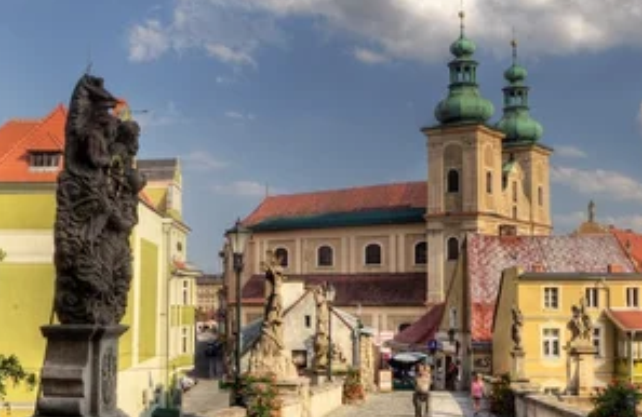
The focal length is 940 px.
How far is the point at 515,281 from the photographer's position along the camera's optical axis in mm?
48288

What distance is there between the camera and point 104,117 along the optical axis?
882cm

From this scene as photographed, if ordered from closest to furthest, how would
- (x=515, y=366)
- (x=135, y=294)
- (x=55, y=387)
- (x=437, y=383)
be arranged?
(x=55, y=387) → (x=515, y=366) → (x=135, y=294) → (x=437, y=383)

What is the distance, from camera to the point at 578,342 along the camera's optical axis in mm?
25278

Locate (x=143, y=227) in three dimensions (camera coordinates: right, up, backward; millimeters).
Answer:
(-7293, -806, -38271)

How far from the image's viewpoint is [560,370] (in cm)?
4835

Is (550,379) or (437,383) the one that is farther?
(437,383)

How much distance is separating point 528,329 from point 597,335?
340 centimetres

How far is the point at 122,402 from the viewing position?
3565 centimetres

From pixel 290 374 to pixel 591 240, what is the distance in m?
38.3

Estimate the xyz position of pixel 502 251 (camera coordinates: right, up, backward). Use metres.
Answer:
(11.02, -2.65, -57.45)

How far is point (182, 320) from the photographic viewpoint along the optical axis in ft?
166

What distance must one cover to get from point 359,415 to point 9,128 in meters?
21.4

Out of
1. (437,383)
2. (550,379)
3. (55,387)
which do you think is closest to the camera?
(55,387)

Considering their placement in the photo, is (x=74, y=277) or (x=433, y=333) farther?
(x=433, y=333)

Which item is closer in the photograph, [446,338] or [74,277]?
[74,277]

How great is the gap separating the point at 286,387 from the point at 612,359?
30.4 meters

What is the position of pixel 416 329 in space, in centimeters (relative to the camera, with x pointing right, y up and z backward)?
(705, -902, -6984)

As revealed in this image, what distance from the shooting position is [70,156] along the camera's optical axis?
28.2 feet

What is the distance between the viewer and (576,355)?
83.7 ft

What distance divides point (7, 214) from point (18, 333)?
4.37 m

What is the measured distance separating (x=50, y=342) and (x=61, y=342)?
12cm

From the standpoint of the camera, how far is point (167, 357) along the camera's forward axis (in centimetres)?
4437
